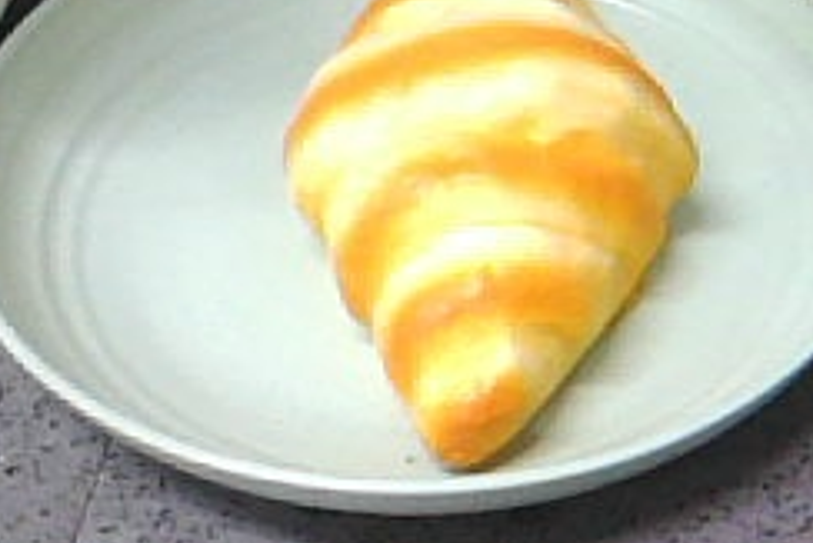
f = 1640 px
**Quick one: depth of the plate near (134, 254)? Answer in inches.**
13.7 in.

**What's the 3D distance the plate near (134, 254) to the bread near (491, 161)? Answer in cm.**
8.8 cm.

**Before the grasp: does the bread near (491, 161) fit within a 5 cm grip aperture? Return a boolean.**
False

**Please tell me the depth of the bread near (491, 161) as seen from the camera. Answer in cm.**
31.3 cm.

